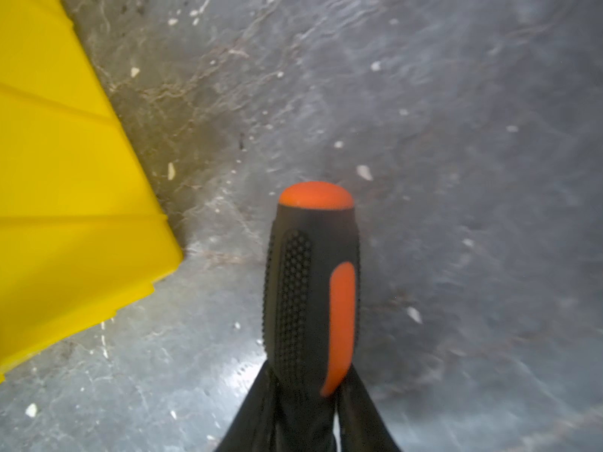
From this vantage point, how far off is the surface at (x=309, y=49)? I need it in centimetres. Number only.
10.0

The surface at (x=236, y=356) is how far from the surface at (x=575, y=396)? I need it in centimetres. Number only.
13.3

How far is the surface at (x=556, y=247) from me, looking through this camera? I need it in centimetres. Number only.
8.8

